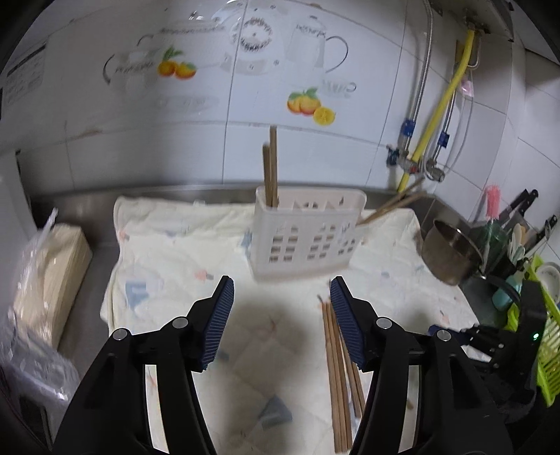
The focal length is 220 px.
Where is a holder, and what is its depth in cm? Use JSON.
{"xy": [308, 238], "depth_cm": 31.3}
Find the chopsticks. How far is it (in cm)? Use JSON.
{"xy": [335, 371], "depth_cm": 23.0}
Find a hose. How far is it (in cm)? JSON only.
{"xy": [445, 104], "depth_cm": 32.7}
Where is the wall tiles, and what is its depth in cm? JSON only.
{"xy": [139, 147], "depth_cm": 29.6}
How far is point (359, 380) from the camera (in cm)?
22.0
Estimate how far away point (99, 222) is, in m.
0.314
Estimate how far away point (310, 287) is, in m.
0.356
